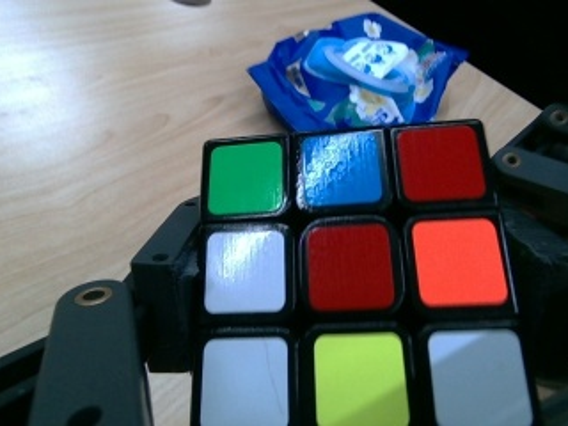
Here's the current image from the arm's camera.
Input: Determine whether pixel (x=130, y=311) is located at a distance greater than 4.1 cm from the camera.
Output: Yep
